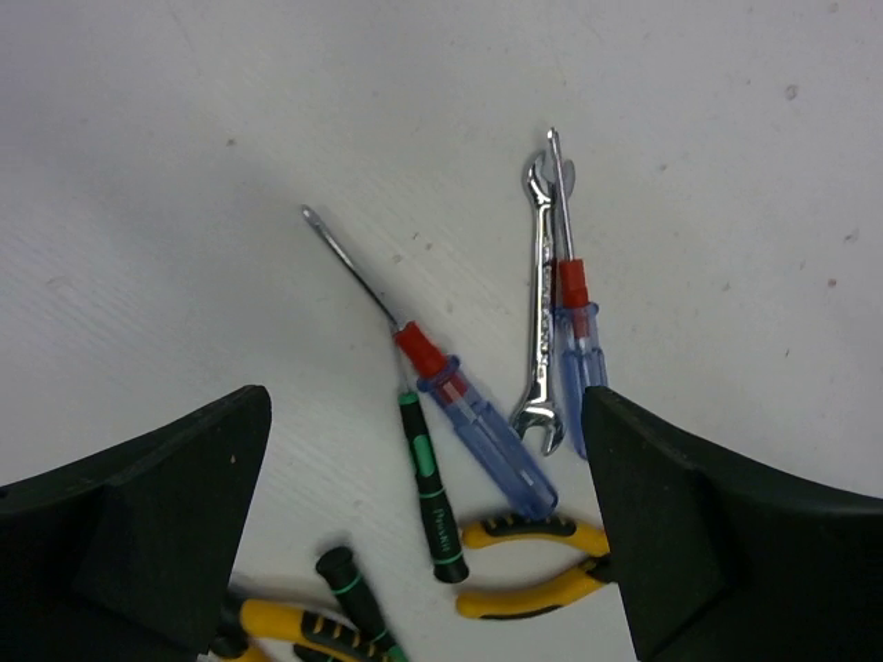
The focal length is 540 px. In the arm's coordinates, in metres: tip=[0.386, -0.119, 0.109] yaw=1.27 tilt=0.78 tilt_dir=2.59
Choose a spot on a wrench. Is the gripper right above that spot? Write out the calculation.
Wrench: pixel (541, 311)
Going straight down, the gripper lands at: (379, 343)
Offset right in the image ≈ 0.080 m
Offset up in the image ≈ 0.013 m
Image right, in the arm's axes = (cos(yaw), sin(yaw)) = (cos(1.27), sin(1.27)) = (0.296, 0.955)
Image up, in the arm's axes = (-sin(yaw), cos(yaw)) = (-0.955, 0.296)
Move = offset right × image right + offset up × image up = 0.080 × (0.296, 0.955) + 0.013 × (-0.955, 0.296) = (0.011, 0.080) m
Goal = tip + move = (0.386, -0.119) + (0.011, 0.080) = (0.397, -0.039) m
Length of the move = √(0.011² + 0.080²) = 0.081 m
Lined up (within 0.02 m)? 0.081 ≥ 0.02, so no
